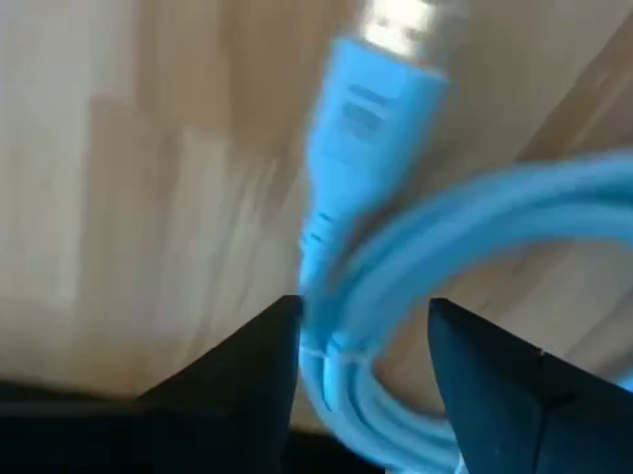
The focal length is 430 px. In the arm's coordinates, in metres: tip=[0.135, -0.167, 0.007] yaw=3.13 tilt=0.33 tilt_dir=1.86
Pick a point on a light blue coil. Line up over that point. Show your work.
Light blue coil: at (533, 212)
Spot straight below the gripper: (365, 315)
Gap right in the picture ≈ 0.038 m
Gap up in the picture ≈ 0.027 m
Picture right, in the arm's axes = (cos(yaw), sin(yaw)) = (cos(3.13), sin(3.13)) = (-1.000, 0.012)
Picture up, in the arm's axes = (-sin(yaw), cos(yaw)) = (-0.012, -1.000)
Move = gap right × picture right + gap up × picture up = 0.038 × (-1.000, 0.012) + 0.027 × (-0.012, -1.000) = (-0.038, -0.027) m
New position = tip + move = (0.135, -0.167) + (-0.038, -0.027) = (0.097, -0.194) m
Distance to move = √((-0.038)² + (-0.027)²) = 0.047 m
Lined up already (within 0.02 m)? 0.047 ≥ 0.02, so no
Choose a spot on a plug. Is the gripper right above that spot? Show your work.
Plug: at (355, 120)
Spot straight below the gripper: (365, 315)
Gap right in the picture ≈ -0.003 m
Gap up in the picture ≈ 0.050 m
Picture right, in the arm's axes = (cos(yaw), sin(yaw)) = (cos(3.13), sin(3.13)) = (-1.000, 0.012)
Picture up, in the arm's axes = (-sin(yaw), cos(yaw)) = (-0.012, -1.000)
Move = gap right × picture right + gap up × picture up = -0.003 × (-1.000, 0.012) + 0.050 × (-0.012, -1.000) = (0.002, -0.050) m
New position = tip + move = (0.135, -0.167) + (0.002, -0.050) = (0.137, -0.217) m
Distance to move = √(0.002² + (-0.050)²) = 0.050 m
Lined up (within 0.02 m)? 0.050 ≥ 0.02, so no
